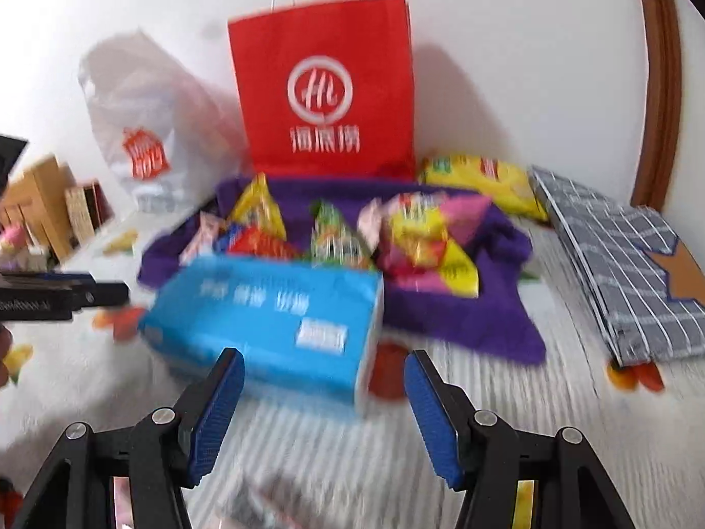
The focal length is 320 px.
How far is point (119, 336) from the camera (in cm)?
25.5
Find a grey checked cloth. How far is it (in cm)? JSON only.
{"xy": [578, 220], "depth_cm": 26.1}
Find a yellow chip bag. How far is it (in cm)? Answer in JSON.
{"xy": [498, 180], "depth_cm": 36.6}
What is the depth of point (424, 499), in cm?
13.6
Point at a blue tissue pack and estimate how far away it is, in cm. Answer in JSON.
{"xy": [305, 326], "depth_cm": 17.3}
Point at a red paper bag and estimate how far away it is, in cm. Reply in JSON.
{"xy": [325, 81], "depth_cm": 32.7}
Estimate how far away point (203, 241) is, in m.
0.306
